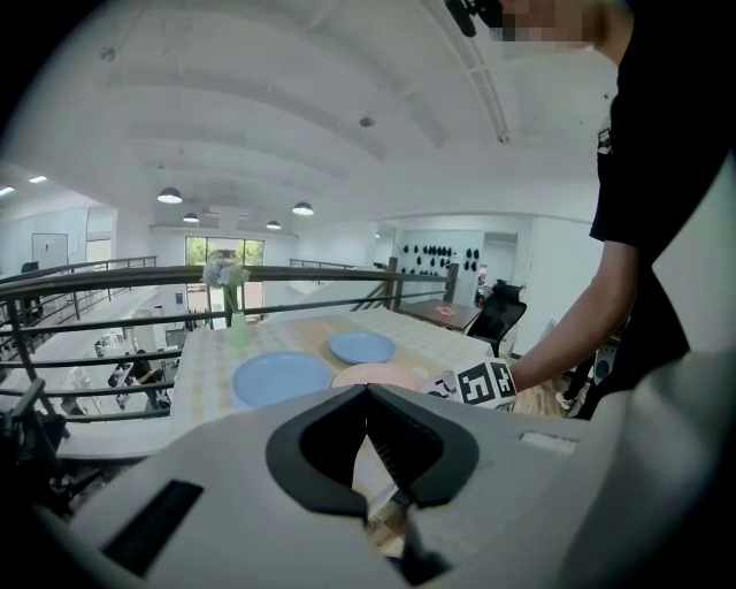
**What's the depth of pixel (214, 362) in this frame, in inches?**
16.3 inches

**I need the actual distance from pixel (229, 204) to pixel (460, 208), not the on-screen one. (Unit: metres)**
6.101 metres

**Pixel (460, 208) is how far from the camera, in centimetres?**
271.5 centimetres

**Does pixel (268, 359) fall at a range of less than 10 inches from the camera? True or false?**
false

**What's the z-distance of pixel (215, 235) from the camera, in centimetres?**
421.1 centimetres

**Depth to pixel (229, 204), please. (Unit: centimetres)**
406.6 centimetres

